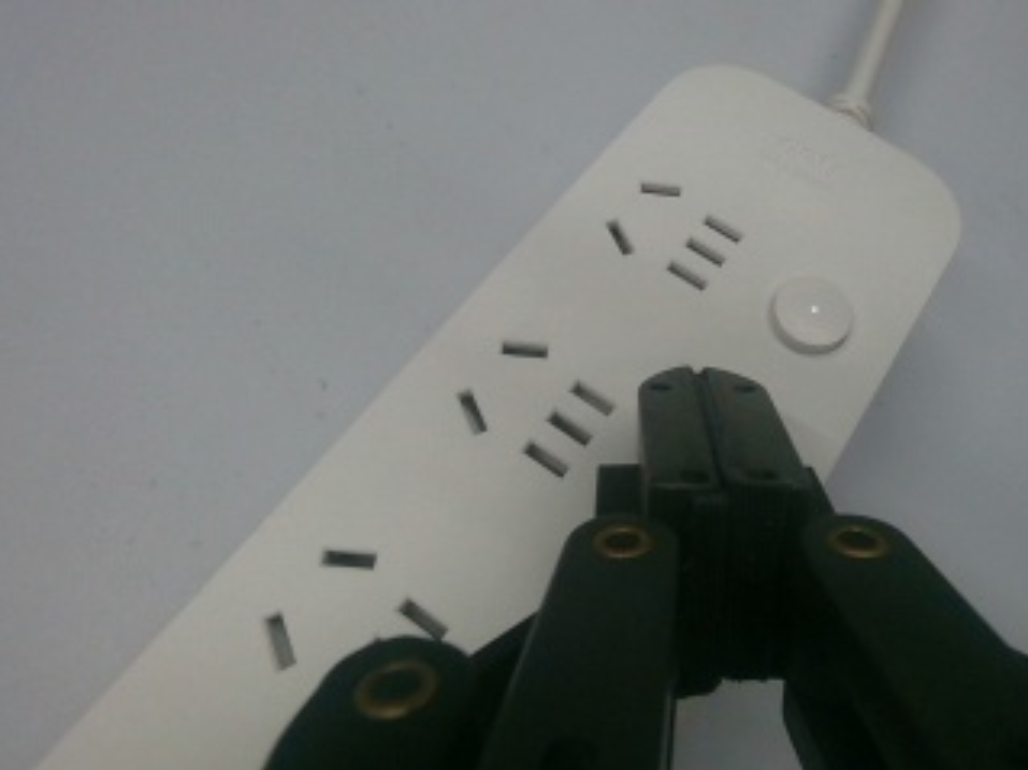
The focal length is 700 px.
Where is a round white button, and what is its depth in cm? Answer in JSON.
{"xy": [810, 307], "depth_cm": 12.2}
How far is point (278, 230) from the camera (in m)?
0.158
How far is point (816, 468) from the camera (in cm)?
11.2
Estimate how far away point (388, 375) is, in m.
0.146
